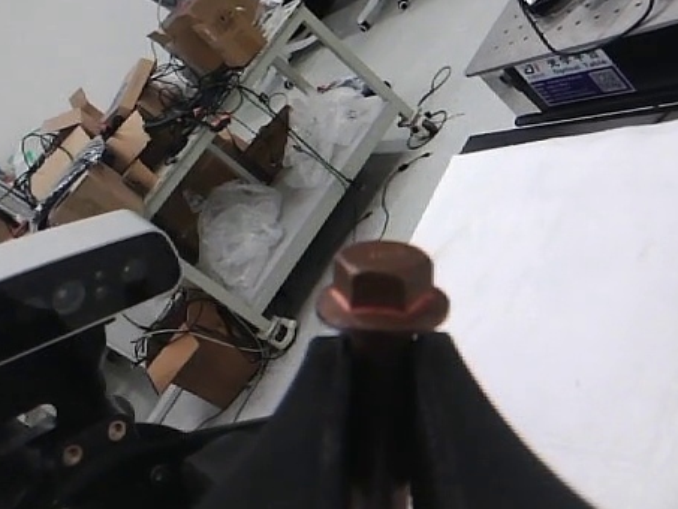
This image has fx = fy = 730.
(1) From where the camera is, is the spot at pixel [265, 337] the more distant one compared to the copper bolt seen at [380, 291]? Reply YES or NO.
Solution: YES
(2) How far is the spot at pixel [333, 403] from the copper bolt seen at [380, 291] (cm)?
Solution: ~2.1 centimeters
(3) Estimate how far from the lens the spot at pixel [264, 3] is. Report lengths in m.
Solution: ~2.291 meters
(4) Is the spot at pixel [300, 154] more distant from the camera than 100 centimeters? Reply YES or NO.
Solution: YES
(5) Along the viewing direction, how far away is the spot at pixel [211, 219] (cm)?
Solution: ~252.9 centimeters
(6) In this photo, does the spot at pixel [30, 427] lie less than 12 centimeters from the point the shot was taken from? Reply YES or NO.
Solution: NO
